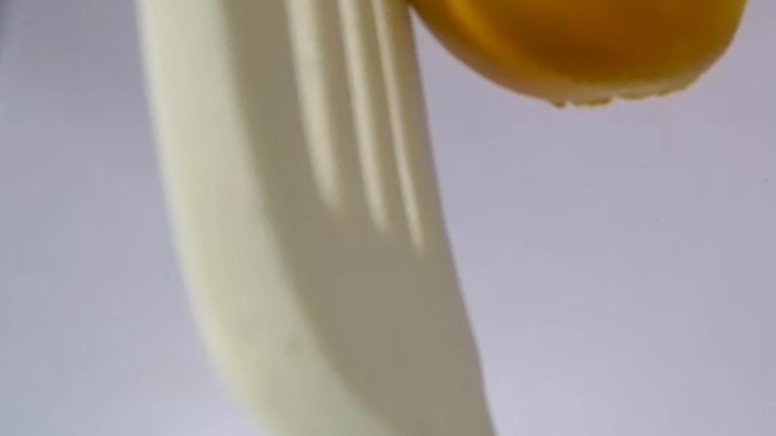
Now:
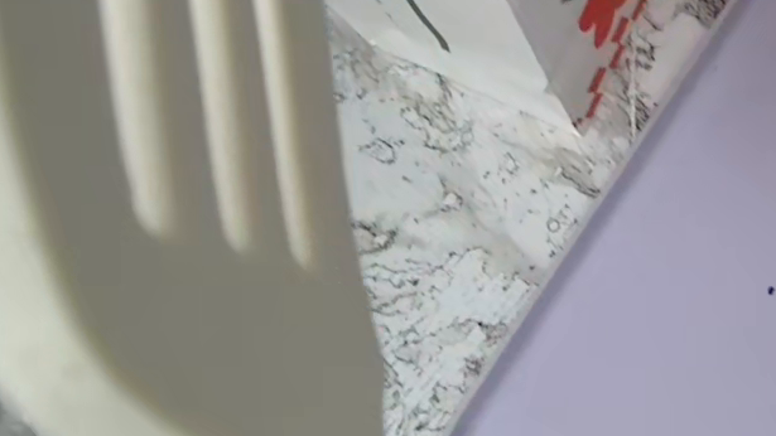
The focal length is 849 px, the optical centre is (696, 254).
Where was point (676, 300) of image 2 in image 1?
[123, 129]
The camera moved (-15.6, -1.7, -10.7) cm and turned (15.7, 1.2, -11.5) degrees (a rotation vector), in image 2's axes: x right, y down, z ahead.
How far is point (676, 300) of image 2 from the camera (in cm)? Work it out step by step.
In image 1: (123, 129)
Lens distortion: small, but non-square pixels can throw off triangulation
Estimated depth ~ 34.8 cm
